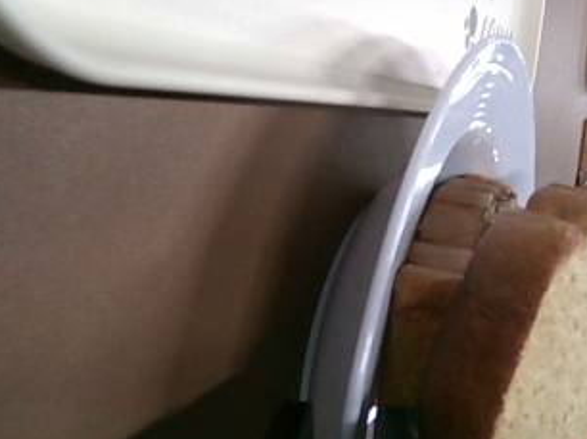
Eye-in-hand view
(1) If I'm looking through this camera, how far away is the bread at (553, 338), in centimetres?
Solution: 16.9 centimetres.
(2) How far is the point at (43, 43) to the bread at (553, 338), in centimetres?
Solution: 12.7 centimetres.
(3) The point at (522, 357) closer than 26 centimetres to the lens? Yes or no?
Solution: Yes.
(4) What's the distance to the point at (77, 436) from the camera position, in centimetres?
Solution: 13.1 centimetres.
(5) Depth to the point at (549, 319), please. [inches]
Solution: 6.4 inches.
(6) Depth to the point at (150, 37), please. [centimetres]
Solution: 12.6 centimetres.
